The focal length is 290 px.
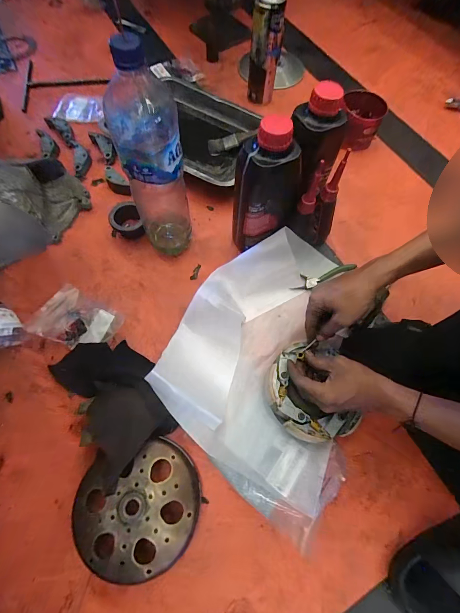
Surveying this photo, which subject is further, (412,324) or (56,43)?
(56,43)

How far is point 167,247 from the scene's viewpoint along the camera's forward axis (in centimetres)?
55.2

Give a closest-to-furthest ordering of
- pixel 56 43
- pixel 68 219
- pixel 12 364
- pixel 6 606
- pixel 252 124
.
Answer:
pixel 6 606 → pixel 12 364 → pixel 68 219 → pixel 252 124 → pixel 56 43

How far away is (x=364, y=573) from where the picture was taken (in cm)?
38.0

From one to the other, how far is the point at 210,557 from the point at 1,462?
311mm

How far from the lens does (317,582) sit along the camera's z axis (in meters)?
0.377

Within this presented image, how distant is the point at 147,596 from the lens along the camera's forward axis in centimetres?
35.4

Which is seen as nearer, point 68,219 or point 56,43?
point 68,219

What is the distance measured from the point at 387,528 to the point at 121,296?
527 millimetres

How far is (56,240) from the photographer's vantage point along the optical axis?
22.39 inches

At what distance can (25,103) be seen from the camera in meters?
0.751

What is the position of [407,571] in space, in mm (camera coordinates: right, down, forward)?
(220, 328, 364)

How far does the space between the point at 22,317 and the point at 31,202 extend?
214 millimetres

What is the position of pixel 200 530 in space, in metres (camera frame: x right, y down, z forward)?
(-0.038, 0.291, 0.384)

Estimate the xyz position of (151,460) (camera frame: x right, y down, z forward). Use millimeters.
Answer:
(-102, 200, 382)

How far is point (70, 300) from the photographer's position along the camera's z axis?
51.1 centimetres

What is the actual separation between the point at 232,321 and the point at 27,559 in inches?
16.08

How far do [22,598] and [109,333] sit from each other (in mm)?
335

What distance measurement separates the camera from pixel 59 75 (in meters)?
0.842

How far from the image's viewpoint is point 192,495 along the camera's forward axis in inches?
14.62

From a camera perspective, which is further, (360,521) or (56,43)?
(56,43)

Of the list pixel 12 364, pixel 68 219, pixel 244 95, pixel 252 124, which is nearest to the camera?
pixel 12 364

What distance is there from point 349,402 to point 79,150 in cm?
72.8
